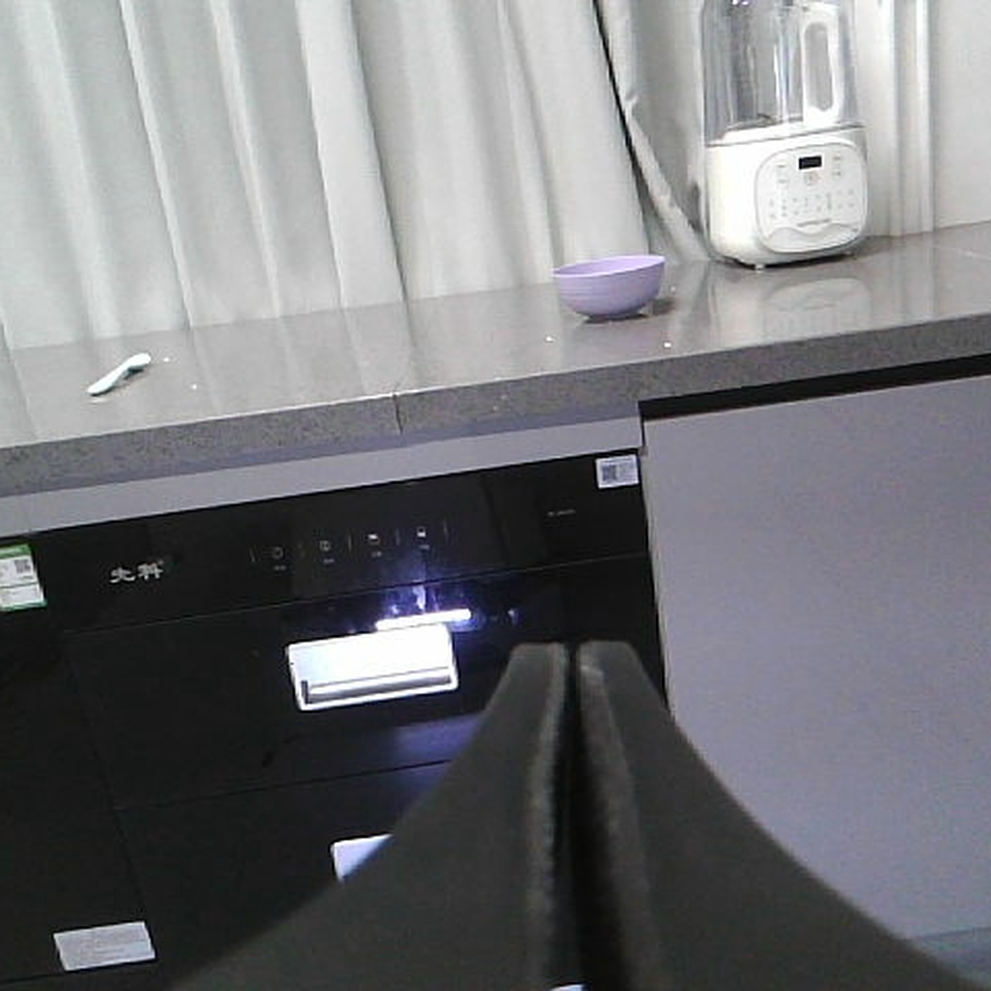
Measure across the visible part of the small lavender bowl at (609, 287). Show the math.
Physical span ≈ 11.4 cm
Edges: (559, 291), (660, 283)
Span in the image = √((660 - 559)² + (291 - 283)²) = 101 px
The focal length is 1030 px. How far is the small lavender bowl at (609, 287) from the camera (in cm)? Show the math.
Distance from the camera = focal length · physical span / span in the image = 1030 · 11.4 / 101 = 116.3 cm
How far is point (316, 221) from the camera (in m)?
1.546
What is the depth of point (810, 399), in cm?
98.9
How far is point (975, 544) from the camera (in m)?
1.048
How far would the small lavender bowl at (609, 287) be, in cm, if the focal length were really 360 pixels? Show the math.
Distance from the camera = focal length · physical span / span in the image = 360 · 11.4 / 101 = 40.6 cm
